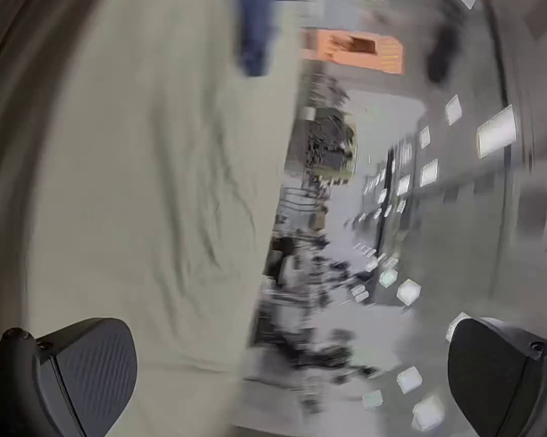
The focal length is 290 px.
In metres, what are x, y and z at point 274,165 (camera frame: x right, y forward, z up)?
(0.003, 0.961, 0.178)

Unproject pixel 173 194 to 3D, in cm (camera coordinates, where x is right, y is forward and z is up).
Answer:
(-12.6, 35.1, 2.9)

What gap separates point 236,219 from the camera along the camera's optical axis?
0.666 meters

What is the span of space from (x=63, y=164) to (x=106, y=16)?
0.118 m

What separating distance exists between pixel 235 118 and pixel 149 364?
432mm

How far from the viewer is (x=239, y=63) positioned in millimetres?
429

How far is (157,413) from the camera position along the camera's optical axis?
454 millimetres

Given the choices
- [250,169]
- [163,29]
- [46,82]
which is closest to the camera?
[46,82]

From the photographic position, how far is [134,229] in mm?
287

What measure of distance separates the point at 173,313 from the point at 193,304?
0.088 meters

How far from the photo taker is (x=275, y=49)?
60.2 cm

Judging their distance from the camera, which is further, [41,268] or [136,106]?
[136,106]

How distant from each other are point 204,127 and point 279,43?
1.291 feet

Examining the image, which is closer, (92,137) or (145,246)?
(92,137)

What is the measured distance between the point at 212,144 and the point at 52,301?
0.311 metres

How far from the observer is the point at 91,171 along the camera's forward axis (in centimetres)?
20.4

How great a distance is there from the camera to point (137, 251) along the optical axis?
0.986 ft

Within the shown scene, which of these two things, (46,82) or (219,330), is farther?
(219,330)

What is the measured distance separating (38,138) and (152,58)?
0.439ft

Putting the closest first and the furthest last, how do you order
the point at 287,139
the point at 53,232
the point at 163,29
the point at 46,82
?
the point at 46,82, the point at 53,232, the point at 163,29, the point at 287,139

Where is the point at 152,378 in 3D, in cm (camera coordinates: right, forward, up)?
(-19.9, 40.8, -26.6)

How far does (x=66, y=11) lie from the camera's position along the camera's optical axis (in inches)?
5.62

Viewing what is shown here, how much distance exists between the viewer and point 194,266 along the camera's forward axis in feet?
1.584
